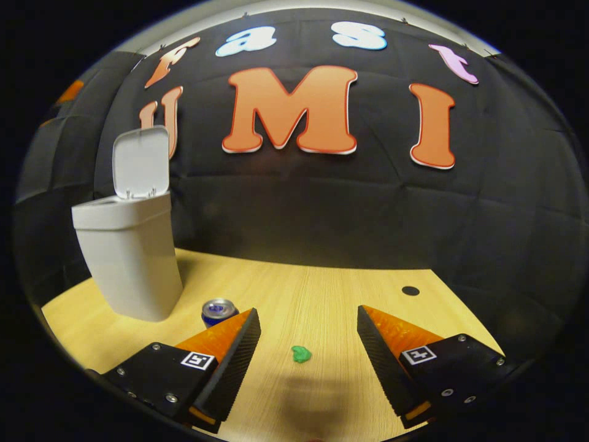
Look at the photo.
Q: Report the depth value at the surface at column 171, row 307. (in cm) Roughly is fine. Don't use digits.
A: thirty-four centimetres
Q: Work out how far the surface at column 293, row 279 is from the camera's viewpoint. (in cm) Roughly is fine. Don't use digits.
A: fifty-three centimetres
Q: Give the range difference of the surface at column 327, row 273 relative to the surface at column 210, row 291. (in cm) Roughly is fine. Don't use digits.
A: twelve centimetres
